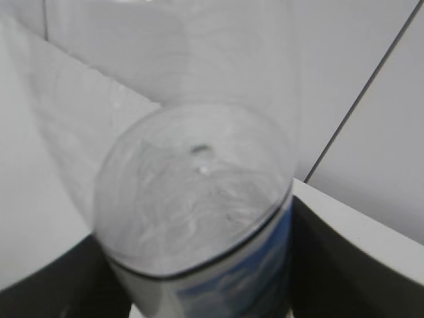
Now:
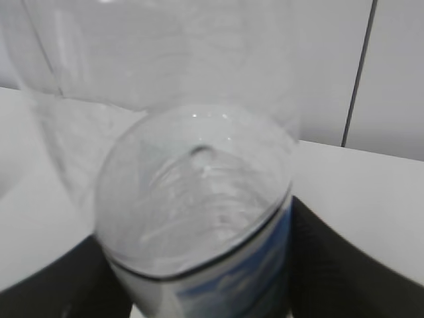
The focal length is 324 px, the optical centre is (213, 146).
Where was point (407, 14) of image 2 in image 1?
[400, 87]
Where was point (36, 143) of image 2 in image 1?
[2, 79]
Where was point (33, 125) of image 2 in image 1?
[4, 60]
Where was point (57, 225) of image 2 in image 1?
[2, 172]
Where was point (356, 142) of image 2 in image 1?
[315, 183]
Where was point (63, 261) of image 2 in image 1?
on the gripper
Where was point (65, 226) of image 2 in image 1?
[11, 175]
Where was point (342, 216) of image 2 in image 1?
hidden
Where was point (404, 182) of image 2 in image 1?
[347, 232]
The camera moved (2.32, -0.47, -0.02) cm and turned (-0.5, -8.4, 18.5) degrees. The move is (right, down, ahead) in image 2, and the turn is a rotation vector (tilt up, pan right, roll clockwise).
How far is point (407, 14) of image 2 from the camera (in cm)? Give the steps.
In image 1: (400, 87)
Lens distortion: small
With the camera's turn undone = (400, 87) rotated by (0.5, 8.4, -18.5) degrees = (436, 8)
Shift in x = 436 - 407 = 29 px
Pixels from centre = 436 - 213 = 223 px
Depth = (focal length * move right - pixels from centre * move ahead) / shift = (324 * 2.32 - 223 * (-0.02)) / 29 = (751.68 - (-4.46)) / 29 = 756.14 / 29 = 26.1 cm
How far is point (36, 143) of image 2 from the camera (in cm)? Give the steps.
In image 1: (2, 79)
Lens distortion: small
With the camera's turn undone = (2, 79) rotated by (0.5, 8.4, -18.5) degrees = (54, 139)
Shift in x = 54 - 36 = 18 px
Pixels from centre = 54 - 213 = -159 px
Depth = (focal length * move right - pixels from centre * move ahead) / shift = (324 * 2.32 - (-159) * (-0.02)) / 18 = (751.68 - 3.18) / 18 = 748.5 / 18 = 41.6 cm
